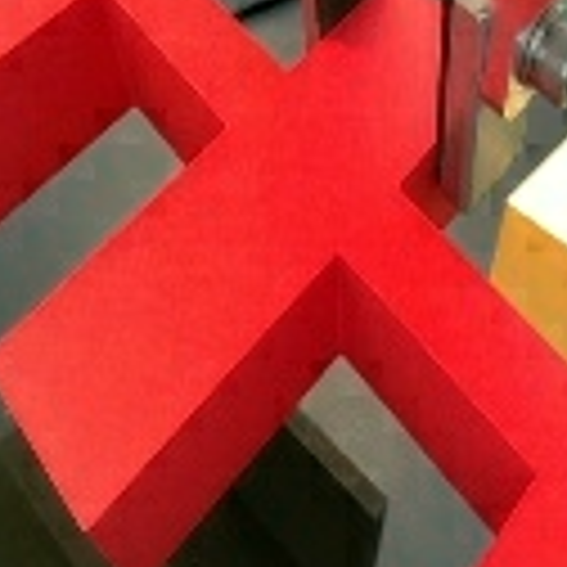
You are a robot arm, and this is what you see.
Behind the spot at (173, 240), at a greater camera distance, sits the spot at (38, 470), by 12.0 cm.
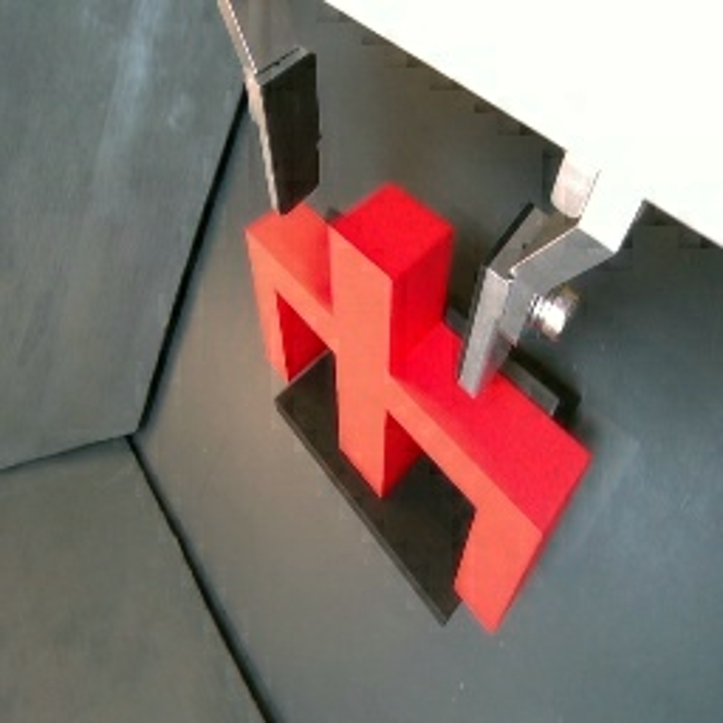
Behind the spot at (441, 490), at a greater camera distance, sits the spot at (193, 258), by 13.8 cm.
